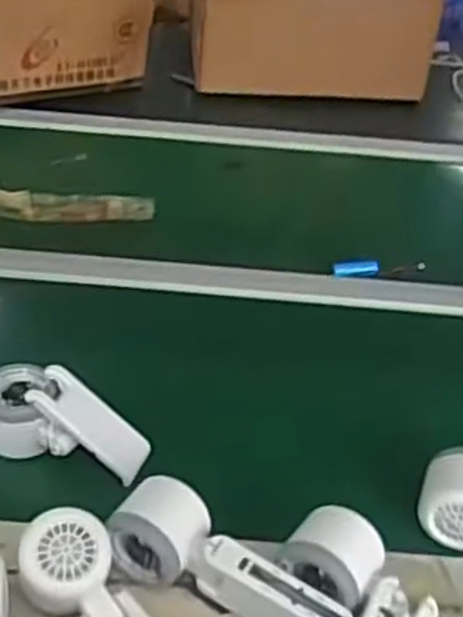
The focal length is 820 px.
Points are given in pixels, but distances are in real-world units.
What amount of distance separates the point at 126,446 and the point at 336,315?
0.246m

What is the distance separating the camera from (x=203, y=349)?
2.551 ft

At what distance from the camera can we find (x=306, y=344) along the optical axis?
29.27 inches

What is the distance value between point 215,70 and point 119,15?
15.8 cm

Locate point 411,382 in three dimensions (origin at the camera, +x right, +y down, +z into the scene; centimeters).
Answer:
(17.0, 7.0, 78.2)

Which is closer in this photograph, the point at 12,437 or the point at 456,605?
the point at 456,605

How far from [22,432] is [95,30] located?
708mm

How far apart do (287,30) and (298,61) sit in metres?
0.047

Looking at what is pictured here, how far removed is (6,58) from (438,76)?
0.653 m

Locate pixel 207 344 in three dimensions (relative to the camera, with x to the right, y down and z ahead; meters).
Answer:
(-0.023, 0.034, 0.777)

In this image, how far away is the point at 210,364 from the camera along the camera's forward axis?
773 mm

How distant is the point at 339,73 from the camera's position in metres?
1.229

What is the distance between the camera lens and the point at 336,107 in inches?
50.03

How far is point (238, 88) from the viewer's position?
1.223 metres

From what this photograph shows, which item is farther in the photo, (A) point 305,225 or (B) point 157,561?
(A) point 305,225

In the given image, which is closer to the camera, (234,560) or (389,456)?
(234,560)

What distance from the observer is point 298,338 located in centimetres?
74.8

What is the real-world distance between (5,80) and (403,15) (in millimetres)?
558

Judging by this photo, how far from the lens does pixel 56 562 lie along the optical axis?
19.67 inches

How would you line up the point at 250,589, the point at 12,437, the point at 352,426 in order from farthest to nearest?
the point at 352,426 → the point at 12,437 → the point at 250,589

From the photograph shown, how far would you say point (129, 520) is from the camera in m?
0.527

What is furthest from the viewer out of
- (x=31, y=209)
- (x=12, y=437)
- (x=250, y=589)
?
(x=31, y=209)

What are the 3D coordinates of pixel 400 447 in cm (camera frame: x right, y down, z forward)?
(15.3, 12.7, 75.1)
